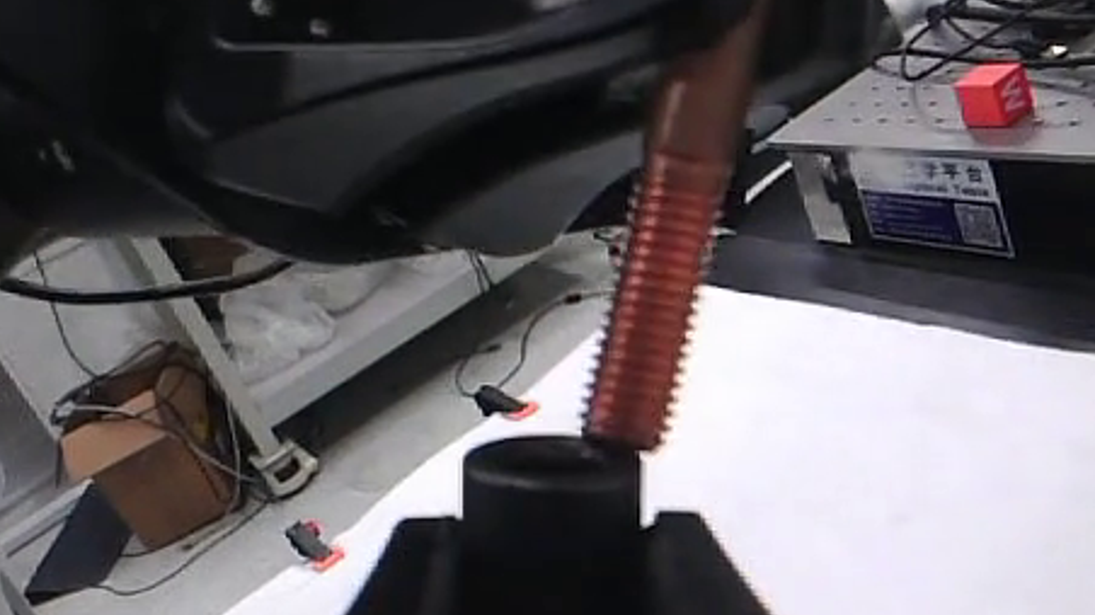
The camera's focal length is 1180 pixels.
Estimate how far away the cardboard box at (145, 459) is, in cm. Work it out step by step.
Real size ≈ 33.5 cm
Endpoints: (75, 478), (209, 443)
Size in the image = sqrt((209 - 75)^2 + (478 - 443)^2) = 138 px
Distance = focal length * real size / size in the image = 1180 * 33.5 / 138 = 286.4 cm
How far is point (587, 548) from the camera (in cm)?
10.8
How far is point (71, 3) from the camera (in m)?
0.161
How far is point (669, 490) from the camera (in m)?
0.665
